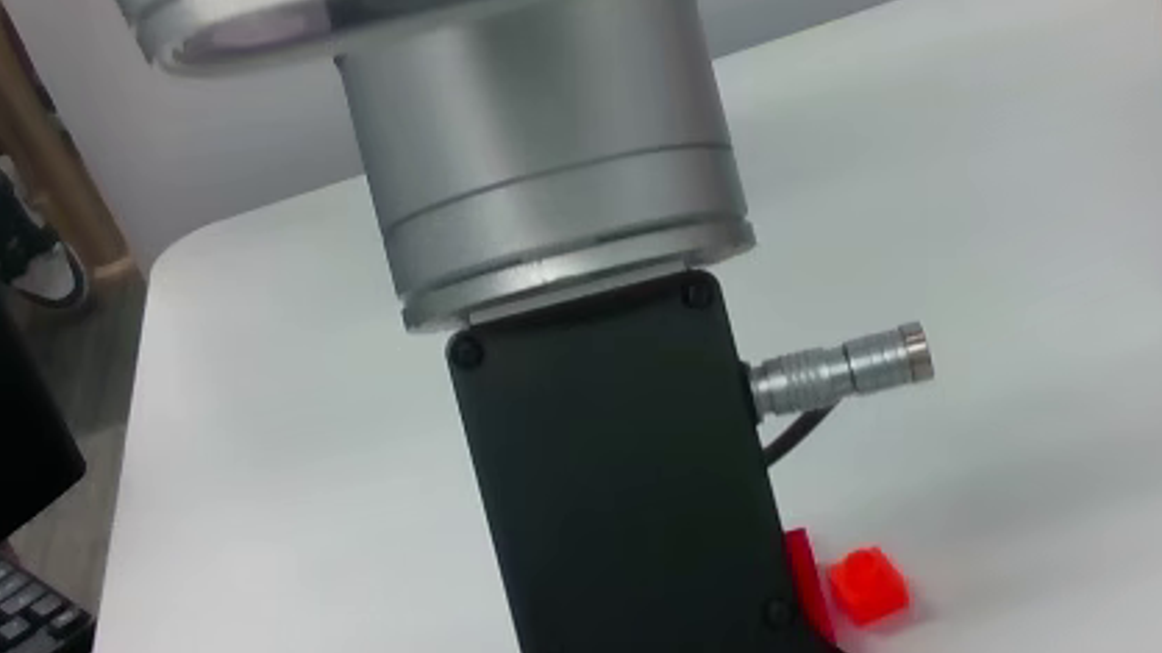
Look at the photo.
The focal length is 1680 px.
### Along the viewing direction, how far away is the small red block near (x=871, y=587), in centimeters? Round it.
43 cm

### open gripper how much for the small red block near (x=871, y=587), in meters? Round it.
0.02 m

